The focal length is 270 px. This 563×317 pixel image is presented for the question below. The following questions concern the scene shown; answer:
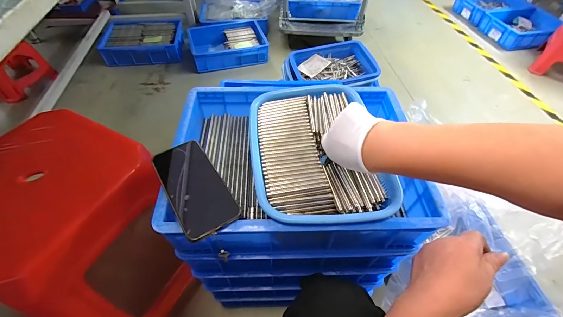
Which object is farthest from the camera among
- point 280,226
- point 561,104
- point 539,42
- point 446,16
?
point 446,16

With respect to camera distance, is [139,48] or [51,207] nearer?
[51,207]

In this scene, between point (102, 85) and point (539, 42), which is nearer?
point (102, 85)

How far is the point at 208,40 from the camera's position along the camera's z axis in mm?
1521

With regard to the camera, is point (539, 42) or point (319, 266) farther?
point (539, 42)

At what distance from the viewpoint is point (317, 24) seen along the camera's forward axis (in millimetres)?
1487

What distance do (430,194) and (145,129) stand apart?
1017 mm

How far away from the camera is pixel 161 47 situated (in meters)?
1.432

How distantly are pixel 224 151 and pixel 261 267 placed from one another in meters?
0.228

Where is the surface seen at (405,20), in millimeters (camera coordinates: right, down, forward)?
(834, -929, 1820)

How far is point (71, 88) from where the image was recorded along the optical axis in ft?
4.167

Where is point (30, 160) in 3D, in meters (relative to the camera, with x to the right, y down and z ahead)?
(-0.445, 0.003, 0.479)

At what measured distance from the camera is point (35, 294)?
0.373 metres

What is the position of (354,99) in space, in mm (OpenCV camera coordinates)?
(137, -111, 504)

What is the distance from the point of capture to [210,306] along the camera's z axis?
729 mm

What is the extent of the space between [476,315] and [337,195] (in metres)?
0.591

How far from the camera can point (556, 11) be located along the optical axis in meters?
1.915

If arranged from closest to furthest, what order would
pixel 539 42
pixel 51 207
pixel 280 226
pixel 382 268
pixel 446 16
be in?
pixel 280 226 → pixel 51 207 → pixel 382 268 → pixel 539 42 → pixel 446 16

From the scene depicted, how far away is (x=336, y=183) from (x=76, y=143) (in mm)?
482

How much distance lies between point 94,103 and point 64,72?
324 mm

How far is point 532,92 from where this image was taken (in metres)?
1.327

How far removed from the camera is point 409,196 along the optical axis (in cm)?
47.4

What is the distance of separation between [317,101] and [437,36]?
1.586m
